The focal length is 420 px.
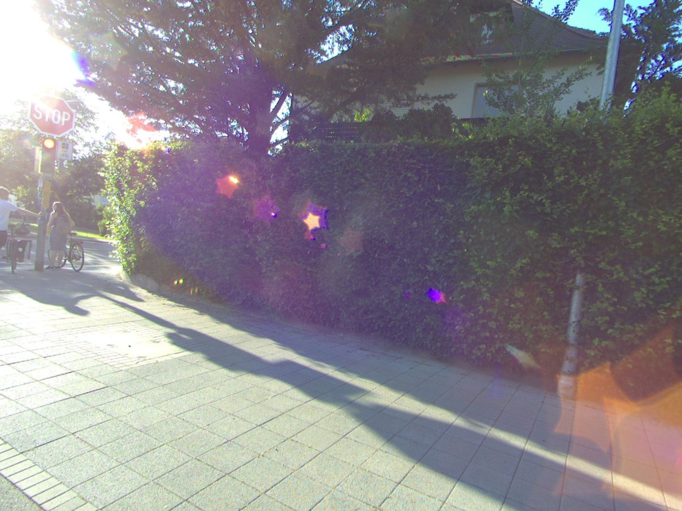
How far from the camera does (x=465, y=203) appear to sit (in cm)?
526

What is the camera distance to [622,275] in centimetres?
441

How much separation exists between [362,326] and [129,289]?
5.54 metres

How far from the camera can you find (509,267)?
4959 millimetres

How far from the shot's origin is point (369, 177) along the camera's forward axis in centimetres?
595

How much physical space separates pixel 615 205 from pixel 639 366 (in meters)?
1.67

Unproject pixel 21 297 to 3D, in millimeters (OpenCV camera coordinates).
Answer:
(-5347, 676, 7198)

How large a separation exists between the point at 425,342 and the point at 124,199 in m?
7.38

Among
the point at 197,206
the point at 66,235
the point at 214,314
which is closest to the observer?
the point at 214,314

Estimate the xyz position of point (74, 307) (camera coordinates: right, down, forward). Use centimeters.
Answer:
(-424, 79, 682)

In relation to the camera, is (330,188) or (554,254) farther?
(330,188)

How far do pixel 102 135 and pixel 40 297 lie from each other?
30887 millimetres

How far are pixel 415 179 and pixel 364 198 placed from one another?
790 millimetres

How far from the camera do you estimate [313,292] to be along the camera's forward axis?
6533 mm

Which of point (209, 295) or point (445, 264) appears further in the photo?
point (209, 295)

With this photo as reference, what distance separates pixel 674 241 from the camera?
13.6 feet

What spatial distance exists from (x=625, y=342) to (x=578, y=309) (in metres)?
0.54

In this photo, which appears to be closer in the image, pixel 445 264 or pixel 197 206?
pixel 445 264

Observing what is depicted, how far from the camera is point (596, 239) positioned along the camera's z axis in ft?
14.9

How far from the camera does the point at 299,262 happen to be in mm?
6656

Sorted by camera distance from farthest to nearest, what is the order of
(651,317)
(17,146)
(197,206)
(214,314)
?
(17,146), (197,206), (214,314), (651,317)

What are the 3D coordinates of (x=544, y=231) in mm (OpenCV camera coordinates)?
(2367, -274, 4819)

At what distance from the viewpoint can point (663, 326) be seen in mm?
4196
